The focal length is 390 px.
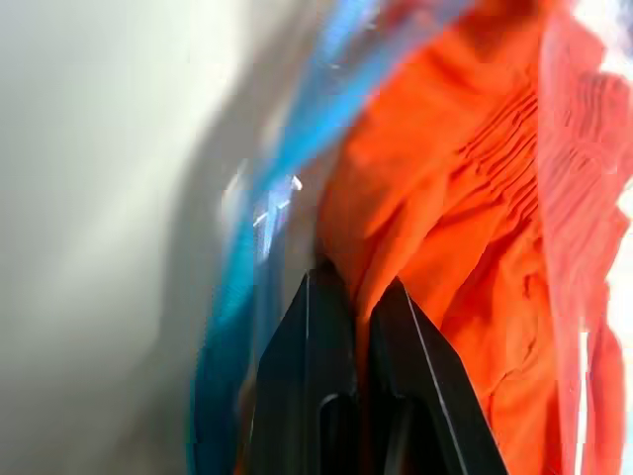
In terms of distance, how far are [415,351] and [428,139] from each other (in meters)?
0.054

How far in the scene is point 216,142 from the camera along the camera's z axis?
0.086 metres

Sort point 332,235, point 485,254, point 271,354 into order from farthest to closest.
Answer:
point 485,254
point 332,235
point 271,354

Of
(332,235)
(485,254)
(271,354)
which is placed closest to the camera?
(271,354)

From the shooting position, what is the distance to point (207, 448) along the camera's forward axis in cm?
7.8

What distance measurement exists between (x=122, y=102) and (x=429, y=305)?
0.265 ft

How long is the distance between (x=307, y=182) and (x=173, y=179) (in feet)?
0.092

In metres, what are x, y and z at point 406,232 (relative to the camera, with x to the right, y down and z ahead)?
(0.019, -0.001, 0.080)

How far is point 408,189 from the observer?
0.084m

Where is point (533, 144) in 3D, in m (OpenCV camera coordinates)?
(0.072, -0.030, 0.127)

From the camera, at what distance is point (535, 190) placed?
0.128m

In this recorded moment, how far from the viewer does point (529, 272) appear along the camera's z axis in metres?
0.121

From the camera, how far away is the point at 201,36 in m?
0.085

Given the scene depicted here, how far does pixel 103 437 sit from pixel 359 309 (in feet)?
0.185

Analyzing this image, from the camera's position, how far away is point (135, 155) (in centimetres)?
7.6

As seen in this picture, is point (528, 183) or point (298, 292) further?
point (528, 183)

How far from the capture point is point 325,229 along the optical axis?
3.35 inches

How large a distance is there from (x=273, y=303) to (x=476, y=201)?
0.064 metres

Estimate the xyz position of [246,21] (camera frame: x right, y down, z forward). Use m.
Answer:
(-0.015, -0.051, 0.092)

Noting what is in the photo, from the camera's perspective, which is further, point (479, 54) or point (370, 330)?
point (479, 54)

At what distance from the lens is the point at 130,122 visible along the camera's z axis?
75 mm

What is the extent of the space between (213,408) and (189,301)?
0.073 ft
